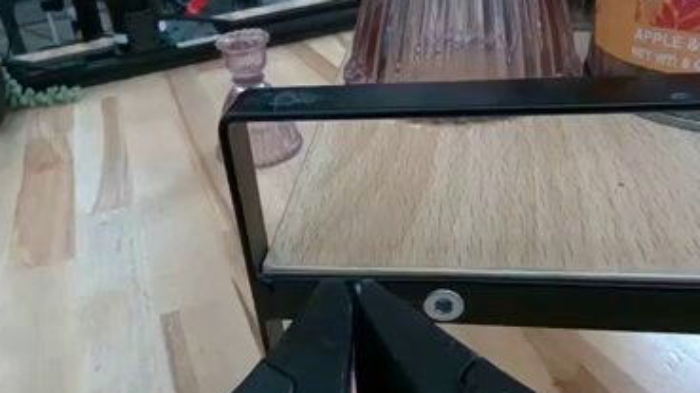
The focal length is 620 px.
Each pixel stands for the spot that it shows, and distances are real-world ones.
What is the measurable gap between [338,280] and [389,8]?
91 mm

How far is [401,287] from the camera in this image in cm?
11.2

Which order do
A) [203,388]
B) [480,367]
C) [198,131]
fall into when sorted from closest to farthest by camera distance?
[480,367]
[203,388]
[198,131]

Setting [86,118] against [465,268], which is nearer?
[465,268]

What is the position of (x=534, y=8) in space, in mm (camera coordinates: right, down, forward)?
(47, -49, 165)

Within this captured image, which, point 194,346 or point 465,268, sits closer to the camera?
point 465,268

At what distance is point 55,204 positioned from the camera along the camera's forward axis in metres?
0.443

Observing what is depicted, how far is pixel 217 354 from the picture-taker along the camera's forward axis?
30.0 centimetres

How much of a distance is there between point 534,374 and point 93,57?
1.949 feet

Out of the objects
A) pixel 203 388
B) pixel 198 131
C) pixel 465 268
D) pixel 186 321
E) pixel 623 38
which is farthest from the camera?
pixel 198 131

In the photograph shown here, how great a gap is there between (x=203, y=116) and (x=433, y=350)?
0.518m

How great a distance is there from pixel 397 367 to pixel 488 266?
3.9cm

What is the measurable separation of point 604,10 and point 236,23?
2.064 ft

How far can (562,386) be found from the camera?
0.888 ft

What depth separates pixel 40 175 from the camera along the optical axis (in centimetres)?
48.6

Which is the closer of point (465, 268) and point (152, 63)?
point (465, 268)

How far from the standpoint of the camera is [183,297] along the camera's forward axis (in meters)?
0.340

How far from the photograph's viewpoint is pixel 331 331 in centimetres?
8.4

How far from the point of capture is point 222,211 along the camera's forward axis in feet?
1.364

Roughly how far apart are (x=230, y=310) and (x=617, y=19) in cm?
23.9

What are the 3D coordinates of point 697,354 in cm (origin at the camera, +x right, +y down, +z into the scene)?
(15.3, 7.0, 28.1)

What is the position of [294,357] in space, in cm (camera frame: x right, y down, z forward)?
(-0.7, 2.0, 7.5)

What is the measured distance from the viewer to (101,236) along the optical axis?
0.400 meters
